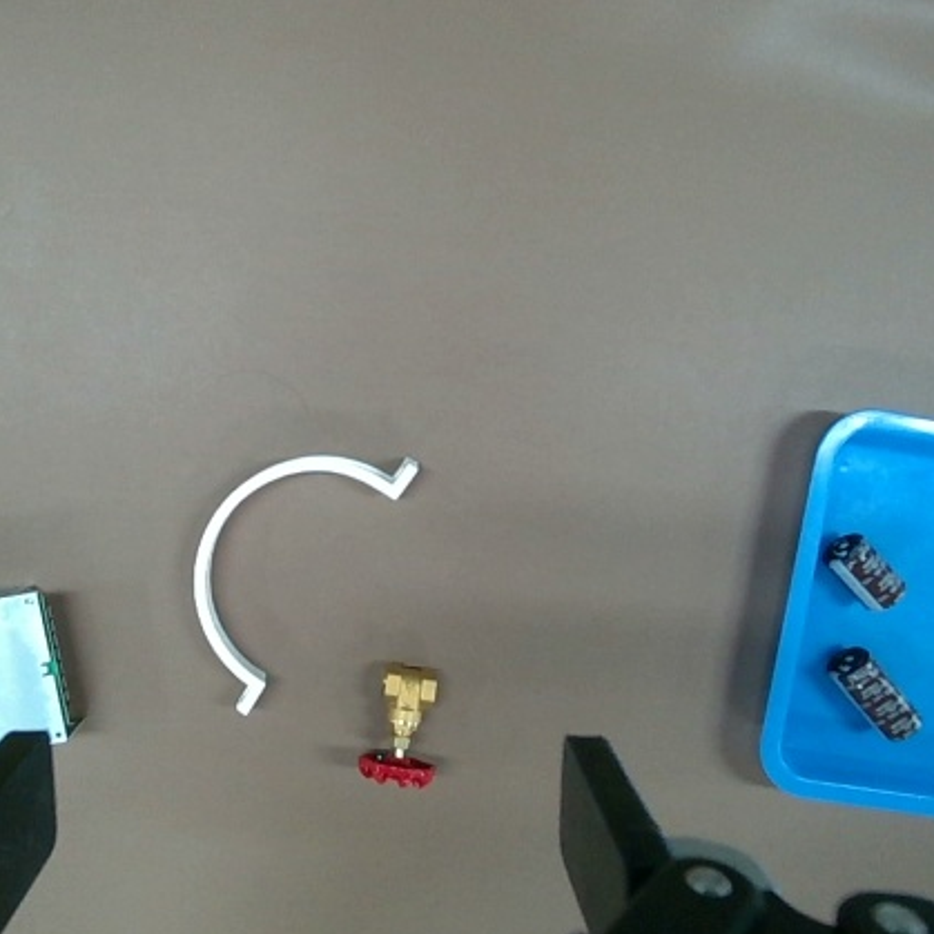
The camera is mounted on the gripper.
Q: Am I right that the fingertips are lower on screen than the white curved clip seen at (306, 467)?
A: Yes.
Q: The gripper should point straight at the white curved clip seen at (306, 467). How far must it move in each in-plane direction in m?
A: 0.026 m to the left and 0.021 m up.
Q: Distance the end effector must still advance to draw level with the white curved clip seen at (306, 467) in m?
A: Roughly 0.392 m.
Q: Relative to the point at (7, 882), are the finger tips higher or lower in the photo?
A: Higher.
